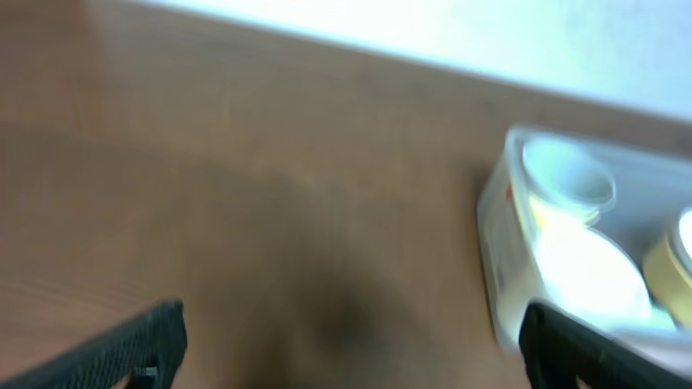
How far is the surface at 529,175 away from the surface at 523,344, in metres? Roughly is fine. 0.22m
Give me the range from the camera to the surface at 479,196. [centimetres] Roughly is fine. 40cm
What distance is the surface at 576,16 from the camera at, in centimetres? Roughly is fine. 52cm
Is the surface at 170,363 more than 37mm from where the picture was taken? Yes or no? yes
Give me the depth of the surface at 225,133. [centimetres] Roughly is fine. 40cm
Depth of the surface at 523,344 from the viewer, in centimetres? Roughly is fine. 9cm
